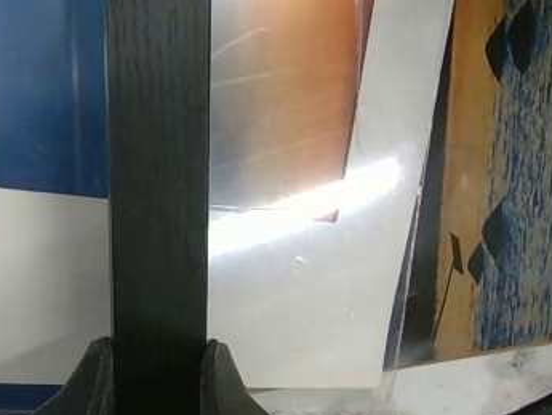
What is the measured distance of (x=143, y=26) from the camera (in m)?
0.123

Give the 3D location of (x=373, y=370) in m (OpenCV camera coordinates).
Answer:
(0.030, 0.051, 0.197)

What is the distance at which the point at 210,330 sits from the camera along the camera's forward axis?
171 mm

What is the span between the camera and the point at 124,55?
0.123 metres

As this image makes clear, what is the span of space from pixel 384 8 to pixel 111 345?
0.378 feet

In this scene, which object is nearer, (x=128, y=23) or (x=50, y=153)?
(x=128, y=23)

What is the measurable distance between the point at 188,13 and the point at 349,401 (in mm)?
128

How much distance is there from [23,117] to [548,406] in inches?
8.14

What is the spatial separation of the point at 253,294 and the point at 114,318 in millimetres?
56

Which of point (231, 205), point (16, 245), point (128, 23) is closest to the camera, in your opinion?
point (128, 23)

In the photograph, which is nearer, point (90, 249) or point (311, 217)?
point (90, 249)

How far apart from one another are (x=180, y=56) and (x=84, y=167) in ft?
0.139

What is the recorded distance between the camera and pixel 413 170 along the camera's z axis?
0.629 ft

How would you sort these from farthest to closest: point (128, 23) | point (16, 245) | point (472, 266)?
point (472, 266), point (16, 245), point (128, 23)

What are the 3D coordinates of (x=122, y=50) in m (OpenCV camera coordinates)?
(-0.030, -0.030, 0.123)

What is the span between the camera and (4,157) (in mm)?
144

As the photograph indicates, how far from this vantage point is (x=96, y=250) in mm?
156

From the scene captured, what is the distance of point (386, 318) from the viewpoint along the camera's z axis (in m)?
0.196

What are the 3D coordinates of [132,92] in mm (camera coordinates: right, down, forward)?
(-29, -23, 124)

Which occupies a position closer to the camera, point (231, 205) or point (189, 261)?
point (189, 261)

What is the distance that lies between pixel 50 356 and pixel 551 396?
182mm

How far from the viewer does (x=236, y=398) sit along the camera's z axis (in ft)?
0.343

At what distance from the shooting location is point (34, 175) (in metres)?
0.147
